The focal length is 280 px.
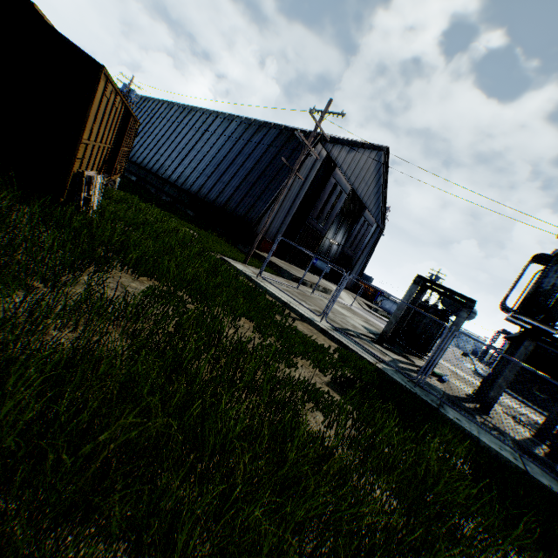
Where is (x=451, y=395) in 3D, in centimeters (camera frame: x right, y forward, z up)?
(644, 1043, -435)

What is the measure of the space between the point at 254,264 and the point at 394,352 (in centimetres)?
919

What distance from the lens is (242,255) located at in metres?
18.3

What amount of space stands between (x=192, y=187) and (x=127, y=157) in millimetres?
10669

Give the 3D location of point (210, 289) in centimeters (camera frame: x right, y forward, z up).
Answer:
(-164, 670, -24)

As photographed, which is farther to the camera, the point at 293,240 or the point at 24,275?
the point at 293,240

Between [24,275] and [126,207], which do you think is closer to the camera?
[24,275]

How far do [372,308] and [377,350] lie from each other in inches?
1020

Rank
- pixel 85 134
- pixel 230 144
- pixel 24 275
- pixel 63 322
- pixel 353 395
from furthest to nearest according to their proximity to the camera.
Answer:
1. pixel 230 144
2. pixel 85 134
3. pixel 353 395
4. pixel 24 275
5. pixel 63 322

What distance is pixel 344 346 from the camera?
9.40 meters

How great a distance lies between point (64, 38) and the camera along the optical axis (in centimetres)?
584

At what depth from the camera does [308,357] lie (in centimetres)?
638

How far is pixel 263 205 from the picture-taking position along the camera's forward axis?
22.7m

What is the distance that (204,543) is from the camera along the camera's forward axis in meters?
1.75

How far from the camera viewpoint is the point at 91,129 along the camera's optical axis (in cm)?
708

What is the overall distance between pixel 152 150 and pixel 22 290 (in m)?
37.1

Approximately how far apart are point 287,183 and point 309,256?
663 inches

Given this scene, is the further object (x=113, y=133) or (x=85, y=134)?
(x=113, y=133)

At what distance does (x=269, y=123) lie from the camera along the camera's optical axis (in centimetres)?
2662

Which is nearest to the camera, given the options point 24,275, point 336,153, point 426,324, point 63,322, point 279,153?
point 63,322

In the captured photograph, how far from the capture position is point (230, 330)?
5766 millimetres

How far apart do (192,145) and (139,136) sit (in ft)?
40.1

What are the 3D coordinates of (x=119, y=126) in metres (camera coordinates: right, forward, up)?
(-6.11, 10.65, 5.81)
